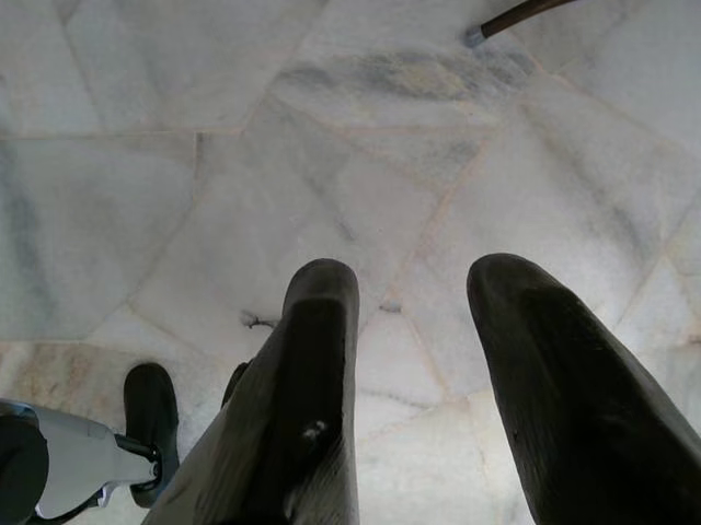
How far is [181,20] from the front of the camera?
0.678 metres

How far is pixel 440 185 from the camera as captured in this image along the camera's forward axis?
0.657 metres

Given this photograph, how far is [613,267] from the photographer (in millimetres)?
655

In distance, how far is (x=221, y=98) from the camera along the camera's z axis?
67.0 centimetres

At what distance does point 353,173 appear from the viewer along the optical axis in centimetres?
66.0

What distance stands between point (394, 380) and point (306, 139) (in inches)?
14.93

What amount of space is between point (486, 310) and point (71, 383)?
72.7 cm

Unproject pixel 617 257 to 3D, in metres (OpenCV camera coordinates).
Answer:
(0.396, -0.005, 0.655)

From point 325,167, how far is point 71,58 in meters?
0.432

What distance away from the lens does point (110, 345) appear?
25.54 inches

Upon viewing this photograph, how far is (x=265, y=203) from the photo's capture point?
659 mm

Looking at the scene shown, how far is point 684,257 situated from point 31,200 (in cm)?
98.2

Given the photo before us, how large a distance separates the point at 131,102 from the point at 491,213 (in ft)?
1.868

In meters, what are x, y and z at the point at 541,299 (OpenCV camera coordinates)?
(0.032, 0.006, 0.075)

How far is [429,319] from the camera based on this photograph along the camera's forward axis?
64.7cm

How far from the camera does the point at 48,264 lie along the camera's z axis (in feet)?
2.162

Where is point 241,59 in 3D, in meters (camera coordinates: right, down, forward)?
(-0.166, -0.308, 0.672)

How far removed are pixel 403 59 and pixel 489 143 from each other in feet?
0.596
